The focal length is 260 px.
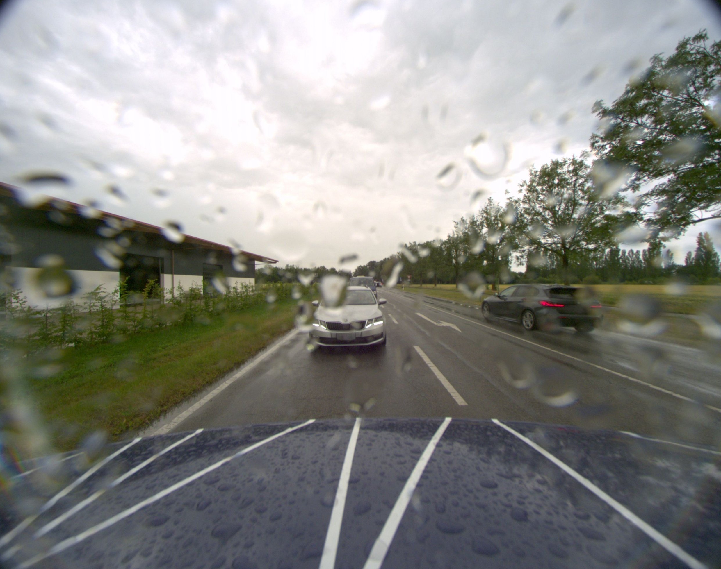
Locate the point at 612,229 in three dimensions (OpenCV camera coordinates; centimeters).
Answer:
(1465, -320, 1543)

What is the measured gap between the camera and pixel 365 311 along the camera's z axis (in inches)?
254

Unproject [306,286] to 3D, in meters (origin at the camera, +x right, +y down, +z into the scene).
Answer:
(-7.47, 0.34, 36.55)

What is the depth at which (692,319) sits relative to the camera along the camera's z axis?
39.2 feet

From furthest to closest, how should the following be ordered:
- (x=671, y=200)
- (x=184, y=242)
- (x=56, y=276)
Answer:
(x=184, y=242) → (x=56, y=276) → (x=671, y=200)

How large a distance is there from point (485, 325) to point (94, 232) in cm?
3215

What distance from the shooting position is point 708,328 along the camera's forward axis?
9.13 meters

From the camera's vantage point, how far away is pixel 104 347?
7.66m

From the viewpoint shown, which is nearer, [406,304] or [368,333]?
[368,333]

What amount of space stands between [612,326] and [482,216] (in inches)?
1239

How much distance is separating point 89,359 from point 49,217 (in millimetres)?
22648

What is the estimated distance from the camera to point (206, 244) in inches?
1279

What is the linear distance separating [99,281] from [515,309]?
32623 millimetres

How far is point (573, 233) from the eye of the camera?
21.4 meters

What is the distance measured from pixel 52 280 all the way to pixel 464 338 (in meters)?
29.7

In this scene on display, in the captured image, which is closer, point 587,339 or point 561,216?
point 587,339

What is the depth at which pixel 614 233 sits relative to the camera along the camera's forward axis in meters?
16.6

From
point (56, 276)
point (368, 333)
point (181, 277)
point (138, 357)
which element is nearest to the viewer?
point (368, 333)

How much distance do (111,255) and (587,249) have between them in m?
42.5

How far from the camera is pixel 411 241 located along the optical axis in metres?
77.3

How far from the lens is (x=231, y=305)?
51.2 feet

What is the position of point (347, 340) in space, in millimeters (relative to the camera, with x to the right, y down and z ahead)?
(-282, 1179, 5598)

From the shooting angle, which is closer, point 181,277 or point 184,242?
point 184,242
